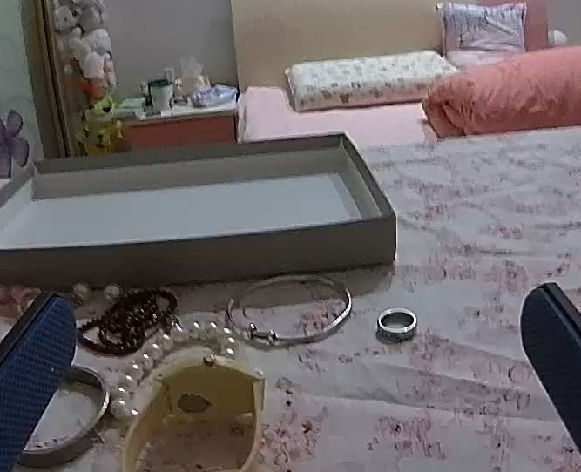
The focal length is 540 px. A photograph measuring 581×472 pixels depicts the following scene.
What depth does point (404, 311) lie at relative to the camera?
0.971 feet

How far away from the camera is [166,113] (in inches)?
81.16

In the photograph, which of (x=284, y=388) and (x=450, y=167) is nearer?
(x=284, y=388)

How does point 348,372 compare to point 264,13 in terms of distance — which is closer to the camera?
point 348,372

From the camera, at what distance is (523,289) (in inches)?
11.77

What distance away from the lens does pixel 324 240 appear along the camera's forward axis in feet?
1.104

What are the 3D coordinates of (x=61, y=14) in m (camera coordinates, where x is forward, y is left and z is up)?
(1.970, 0.974, 0.892)

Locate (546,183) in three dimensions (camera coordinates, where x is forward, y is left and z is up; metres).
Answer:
(0.436, -0.225, 0.040)

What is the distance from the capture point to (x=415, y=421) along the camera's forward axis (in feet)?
0.727

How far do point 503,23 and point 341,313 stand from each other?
7.351 feet

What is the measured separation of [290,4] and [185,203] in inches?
75.65

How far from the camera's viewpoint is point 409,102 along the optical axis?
1.884m

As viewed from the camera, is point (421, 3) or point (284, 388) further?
point (421, 3)

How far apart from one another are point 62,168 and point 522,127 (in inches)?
41.64

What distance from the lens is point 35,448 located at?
21.3cm

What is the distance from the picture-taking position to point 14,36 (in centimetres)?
186.0

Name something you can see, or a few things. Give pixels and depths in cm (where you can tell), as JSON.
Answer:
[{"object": "pink pillow", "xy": [552, 94], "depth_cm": 118.0}, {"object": "ring", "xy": [399, 323]}, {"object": "thin silver bangle", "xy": [291, 309]}, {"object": "cream watch", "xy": [196, 434], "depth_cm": 22.7}, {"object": "grey tray", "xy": [171, 247], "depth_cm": 33.1}]

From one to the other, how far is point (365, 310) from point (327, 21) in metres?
2.104
